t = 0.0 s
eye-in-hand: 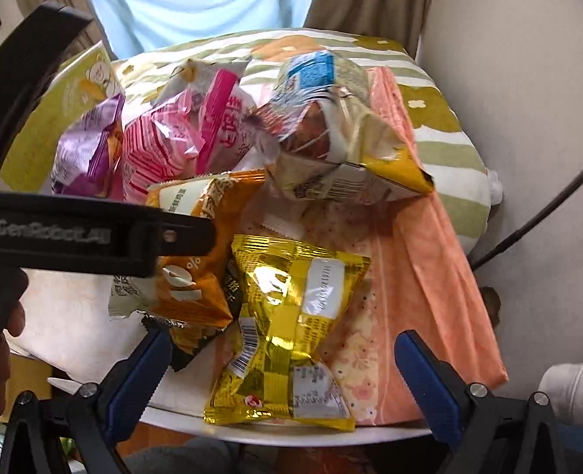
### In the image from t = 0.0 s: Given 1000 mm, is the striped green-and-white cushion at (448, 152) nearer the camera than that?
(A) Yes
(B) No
(A) Yes

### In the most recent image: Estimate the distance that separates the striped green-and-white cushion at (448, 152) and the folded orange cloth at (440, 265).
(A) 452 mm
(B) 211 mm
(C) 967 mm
(A) 452 mm

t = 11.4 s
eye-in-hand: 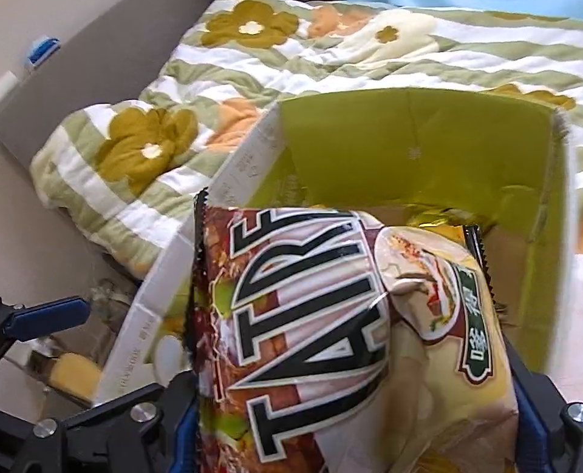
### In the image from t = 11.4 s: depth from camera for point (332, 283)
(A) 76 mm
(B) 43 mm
(A) 76 mm

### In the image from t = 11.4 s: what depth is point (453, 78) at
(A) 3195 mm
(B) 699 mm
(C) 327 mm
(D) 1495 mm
(B) 699 mm

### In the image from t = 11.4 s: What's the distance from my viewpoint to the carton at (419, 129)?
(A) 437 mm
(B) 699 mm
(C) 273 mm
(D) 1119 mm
(C) 273 mm

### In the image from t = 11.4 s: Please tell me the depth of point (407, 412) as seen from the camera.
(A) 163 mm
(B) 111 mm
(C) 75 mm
(C) 75 mm

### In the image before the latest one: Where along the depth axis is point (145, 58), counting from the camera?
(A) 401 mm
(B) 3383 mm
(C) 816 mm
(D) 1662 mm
(C) 816 mm

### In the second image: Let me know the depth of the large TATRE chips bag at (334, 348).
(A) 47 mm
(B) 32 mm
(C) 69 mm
(C) 69 mm

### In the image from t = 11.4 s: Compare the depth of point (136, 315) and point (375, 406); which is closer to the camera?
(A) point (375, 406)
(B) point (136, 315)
(A) point (375, 406)

